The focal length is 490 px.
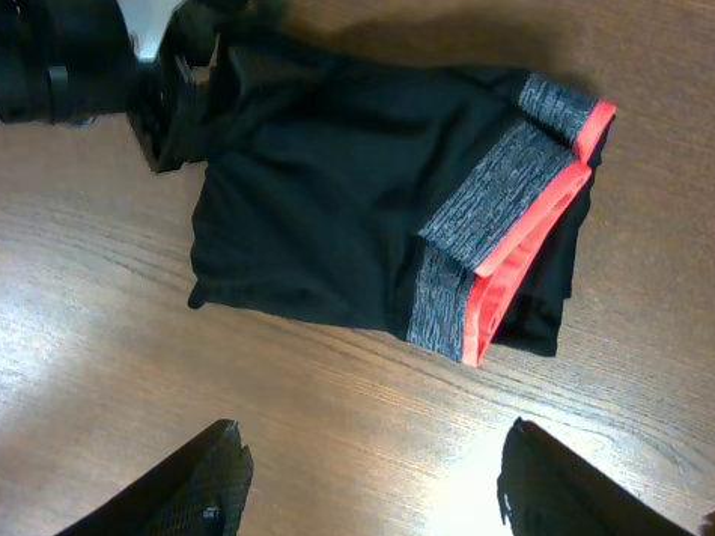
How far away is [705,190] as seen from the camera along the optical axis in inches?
11.68

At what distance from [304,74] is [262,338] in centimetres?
18.2

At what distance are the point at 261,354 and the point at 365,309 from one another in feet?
0.33

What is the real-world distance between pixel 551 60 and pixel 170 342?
1.061 feet

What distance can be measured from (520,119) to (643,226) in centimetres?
12.3

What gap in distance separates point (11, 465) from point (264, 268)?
0.965 feet

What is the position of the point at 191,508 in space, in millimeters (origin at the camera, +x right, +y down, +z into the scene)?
(-24, 35, 71)

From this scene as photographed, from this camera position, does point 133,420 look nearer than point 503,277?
No

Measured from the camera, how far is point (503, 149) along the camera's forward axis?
0.25 m

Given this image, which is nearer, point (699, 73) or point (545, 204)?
point (545, 204)

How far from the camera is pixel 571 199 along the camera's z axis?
0.835ft

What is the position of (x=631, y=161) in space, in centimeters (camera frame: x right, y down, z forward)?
(17.2, -6.7, 30.0)

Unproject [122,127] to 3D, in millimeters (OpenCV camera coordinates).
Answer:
(-162, -97, 341)

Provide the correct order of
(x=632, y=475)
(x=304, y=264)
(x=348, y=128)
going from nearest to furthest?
(x=348, y=128) → (x=304, y=264) → (x=632, y=475)

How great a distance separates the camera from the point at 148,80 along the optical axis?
0.718 ft

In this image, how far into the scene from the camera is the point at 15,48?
0.609 feet

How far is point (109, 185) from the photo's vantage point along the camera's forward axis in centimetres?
35.0

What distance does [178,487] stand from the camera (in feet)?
0.22

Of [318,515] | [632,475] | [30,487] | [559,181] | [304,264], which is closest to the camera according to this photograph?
[559,181]

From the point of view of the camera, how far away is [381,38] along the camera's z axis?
0.31m

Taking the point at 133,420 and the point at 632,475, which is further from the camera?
the point at 133,420

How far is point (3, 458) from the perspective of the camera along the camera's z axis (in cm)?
40.5

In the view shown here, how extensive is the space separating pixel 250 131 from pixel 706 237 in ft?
0.95
